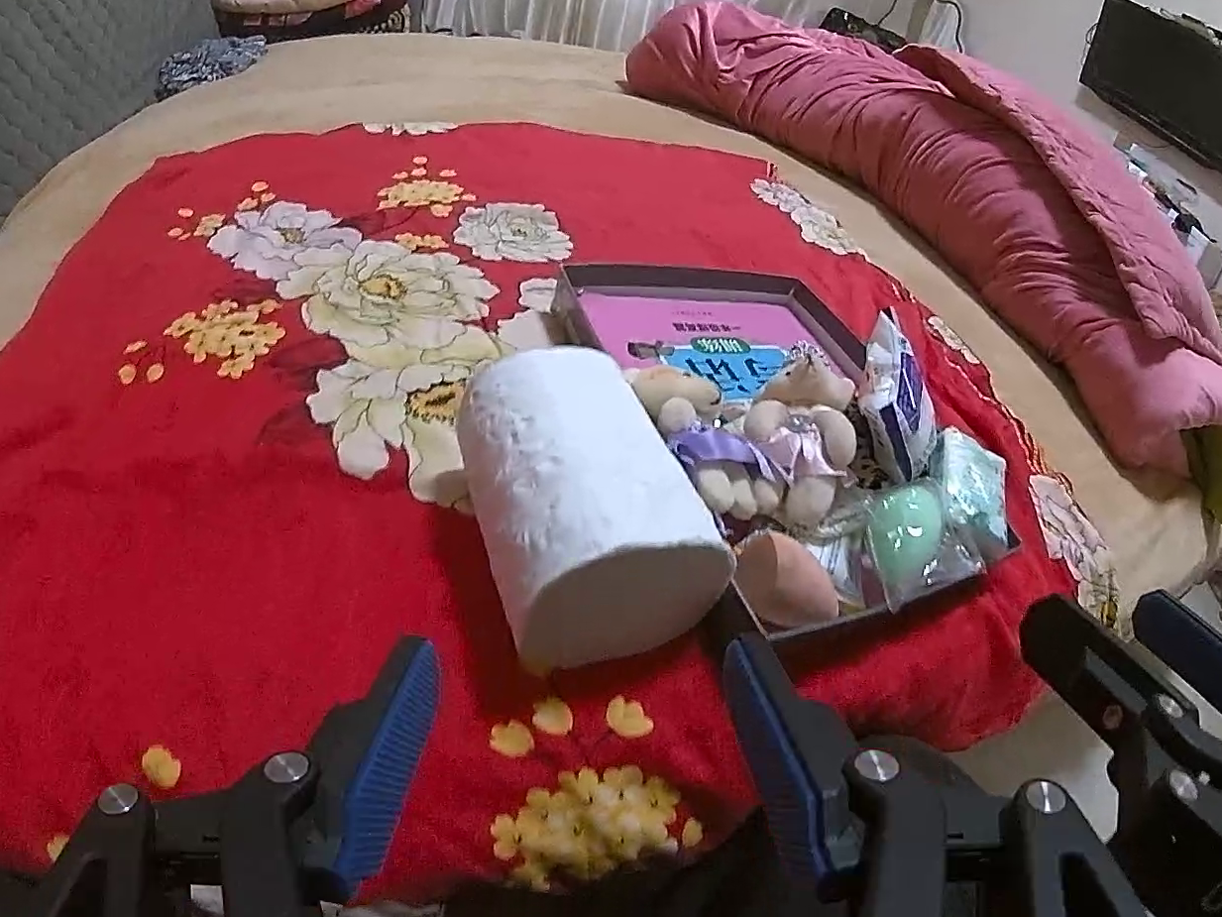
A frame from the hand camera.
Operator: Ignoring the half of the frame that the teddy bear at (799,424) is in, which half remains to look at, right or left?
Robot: left
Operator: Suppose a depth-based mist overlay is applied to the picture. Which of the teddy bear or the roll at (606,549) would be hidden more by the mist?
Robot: the teddy bear
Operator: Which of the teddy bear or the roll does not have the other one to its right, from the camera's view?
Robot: the teddy bear
